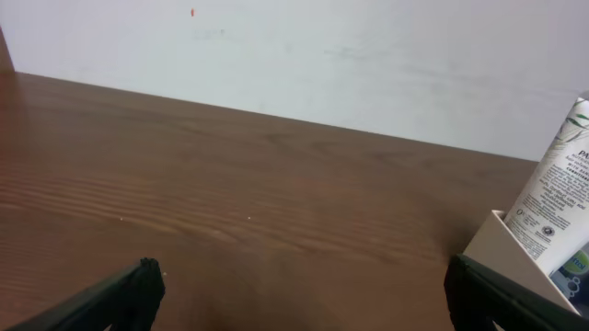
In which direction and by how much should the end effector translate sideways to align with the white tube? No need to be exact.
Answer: Right: 20 cm
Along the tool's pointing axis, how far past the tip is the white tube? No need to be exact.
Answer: Roughly 12 cm
